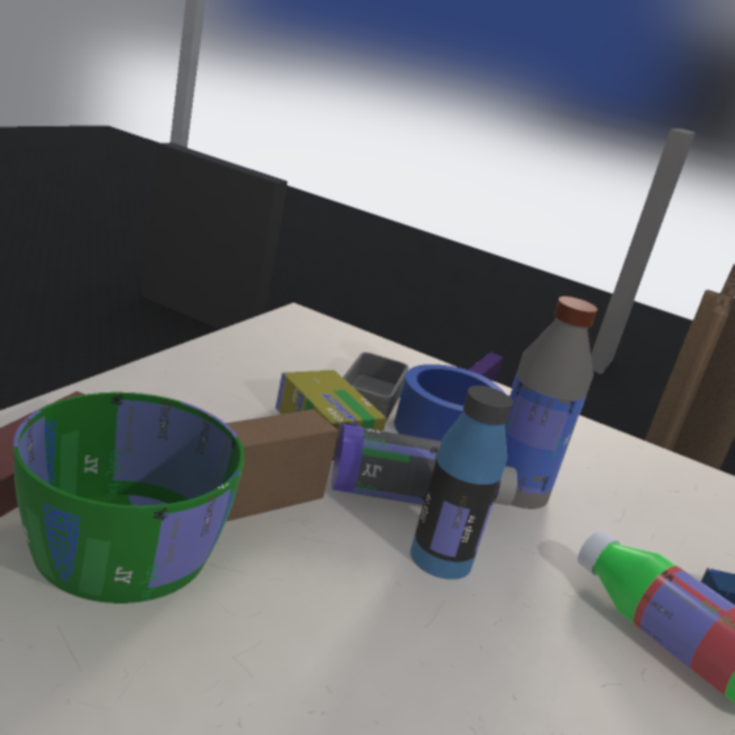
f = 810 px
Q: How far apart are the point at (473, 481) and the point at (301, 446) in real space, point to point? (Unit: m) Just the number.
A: 0.13
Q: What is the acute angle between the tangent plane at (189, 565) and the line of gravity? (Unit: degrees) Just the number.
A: 14
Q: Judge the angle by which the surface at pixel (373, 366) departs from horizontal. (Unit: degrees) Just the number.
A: 90
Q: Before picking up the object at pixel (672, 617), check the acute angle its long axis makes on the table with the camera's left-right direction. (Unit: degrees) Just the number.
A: 52
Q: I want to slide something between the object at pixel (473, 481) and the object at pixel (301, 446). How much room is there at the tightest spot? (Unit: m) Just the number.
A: 0.08
